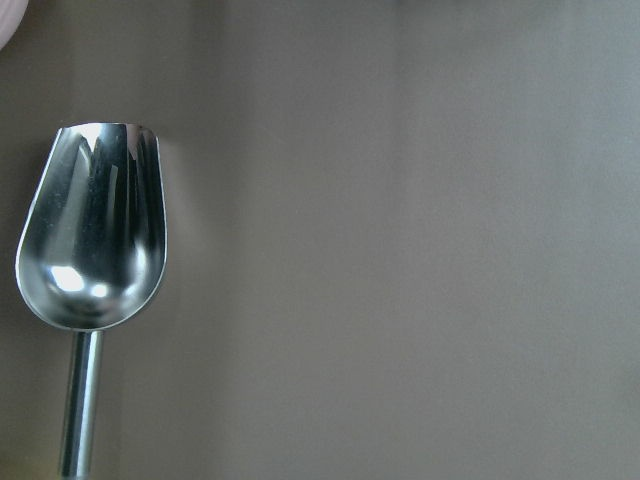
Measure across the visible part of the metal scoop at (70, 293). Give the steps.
Physical size ≈ 7.9 cm
Edges: (16, 276), (135, 314)
Size in pixels = √((135 − 16)² + (314 − 276)²) = 125 px
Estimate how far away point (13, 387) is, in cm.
34.5
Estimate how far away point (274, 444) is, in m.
0.353
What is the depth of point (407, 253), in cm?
35.1
